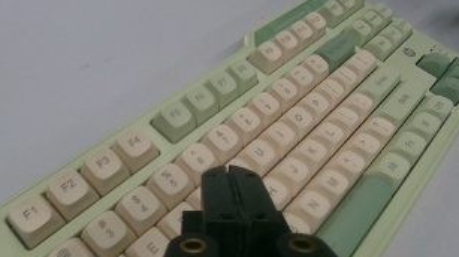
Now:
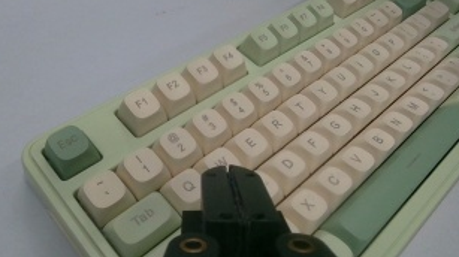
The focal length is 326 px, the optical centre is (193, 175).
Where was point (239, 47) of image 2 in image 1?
[153, 121]
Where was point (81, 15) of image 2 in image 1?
out of view
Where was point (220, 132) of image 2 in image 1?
[118, 239]
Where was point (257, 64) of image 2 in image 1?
[171, 142]
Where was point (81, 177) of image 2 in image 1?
out of view
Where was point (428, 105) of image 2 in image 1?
[349, 177]
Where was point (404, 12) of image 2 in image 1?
[331, 65]
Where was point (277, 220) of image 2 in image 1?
on the gripper
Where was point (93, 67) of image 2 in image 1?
[4, 141]
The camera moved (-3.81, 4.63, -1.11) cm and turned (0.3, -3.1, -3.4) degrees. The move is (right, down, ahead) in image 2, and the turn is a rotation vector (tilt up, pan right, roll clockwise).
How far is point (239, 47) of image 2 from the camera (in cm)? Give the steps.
Same point in image 1: (153, 121)
Lens distortion: small
With the camera's turn undone = (153, 121) rotated by (-0.3, 3.1, 3.4) degrees = (174, 121)
Parallax in y = 121 − 47 = 74 px
Pixels from centre = 121 − 175 = -54 px
Depth = (focal length × move down − pixels from centre × move ahead) / parallax = (326 × 4.63 − (-54) × (-1.11)) / 74 = (1509.38 − 59.94) / 74 = 1449.44 / 74 = 19.6 cm
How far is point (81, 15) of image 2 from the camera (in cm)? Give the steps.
Same point in image 1: out of view, so can't triangulate
Depth ≈ 25.4 cm
